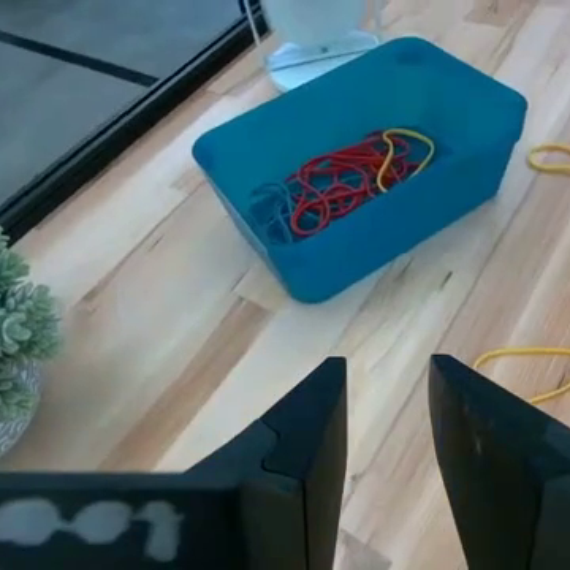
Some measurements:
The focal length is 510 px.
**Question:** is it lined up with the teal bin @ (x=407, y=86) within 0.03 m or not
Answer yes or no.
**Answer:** no

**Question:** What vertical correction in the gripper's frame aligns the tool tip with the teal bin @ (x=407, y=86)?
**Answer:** up 0.069 m

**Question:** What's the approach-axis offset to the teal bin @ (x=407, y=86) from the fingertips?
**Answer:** 0.321 m

